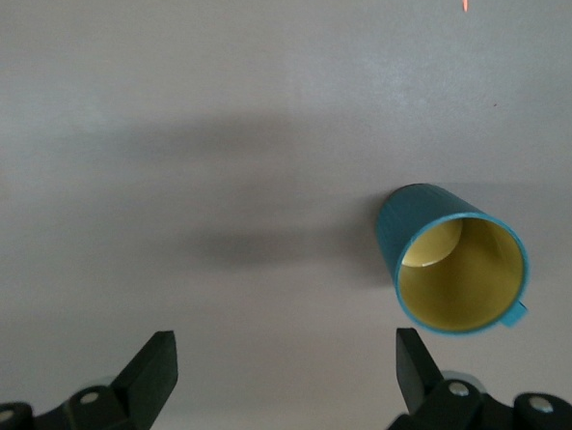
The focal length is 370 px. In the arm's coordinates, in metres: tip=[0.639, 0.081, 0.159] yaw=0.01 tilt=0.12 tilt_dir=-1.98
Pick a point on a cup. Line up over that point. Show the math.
Cup: pixel (453, 256)
Going straight down, the gripper lands at: (305, 228)
Error right in the picture: about 0.125 m
Error up in the picture: about -0.022 m
Picture right, in the arm's axes = (cos(yaw), sin(yaw)) = (cos(0.01), sin(0.01)) = (1.000, 0.010)
Picture up, in the arm's axes = (-sin(yaw), cos(yaw)) = (-0.010, 1.000)
Move = error right * picture right + error up * picture up = 0.125 * (1.000, 0.010) + (-0.022) * (-0.010, 1.000) = (0.125, -0.021) m
Goal = tip + move = (0.639, 0.081) + (0.125, -0.021) = (0.764, 0.060) m
Distance to move = sqrt(0.125^2 + (-0.021)^2) = 0.127 m
Already lined up (within 0.02 m)? 0.127 >= 0.02, so no
